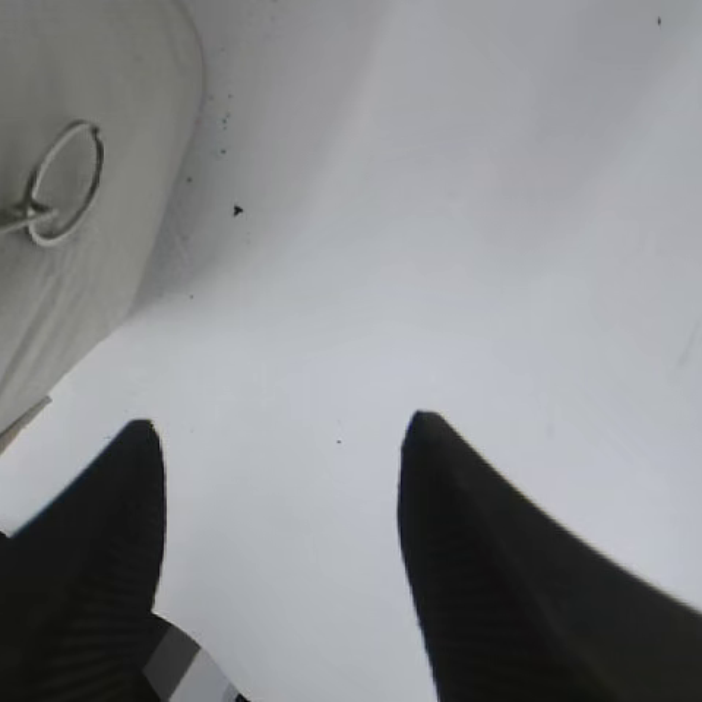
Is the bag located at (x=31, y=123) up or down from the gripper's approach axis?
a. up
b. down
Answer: a.
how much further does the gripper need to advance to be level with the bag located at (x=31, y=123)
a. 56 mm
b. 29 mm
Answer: a.
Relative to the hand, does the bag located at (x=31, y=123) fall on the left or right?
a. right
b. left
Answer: b.
